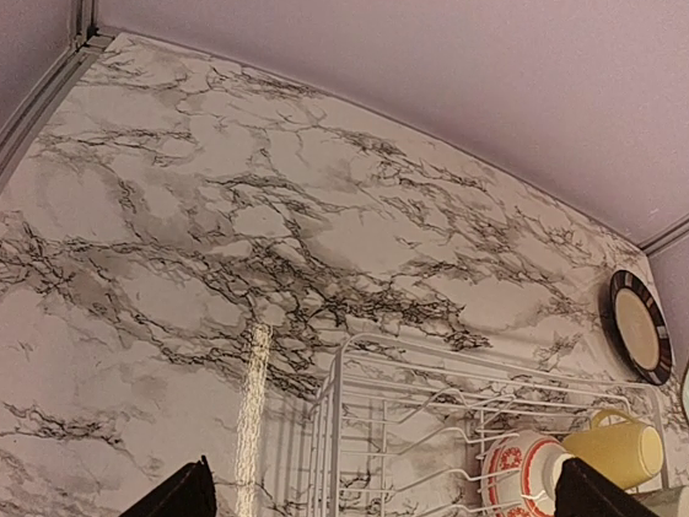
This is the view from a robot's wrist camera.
Taking max over x of the image's centre point and the yellow cup, which would be picked, the centre or the object? Answer: the object
For a narrow frame that holds only half the photo, right or left, which half should go in so the yellow cup is excluded? Answer: left
